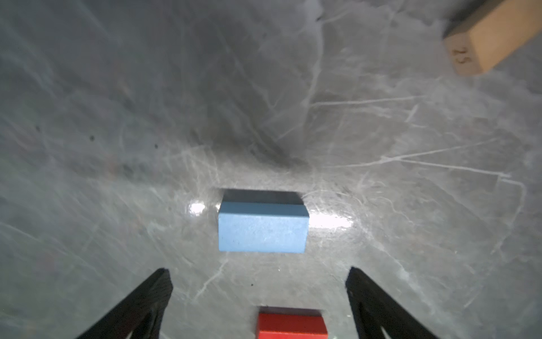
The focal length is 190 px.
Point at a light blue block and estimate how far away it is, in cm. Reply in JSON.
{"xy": [257, 227], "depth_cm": 12.5}
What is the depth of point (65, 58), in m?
0.104
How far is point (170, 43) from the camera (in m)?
0.104
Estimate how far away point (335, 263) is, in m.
0.156
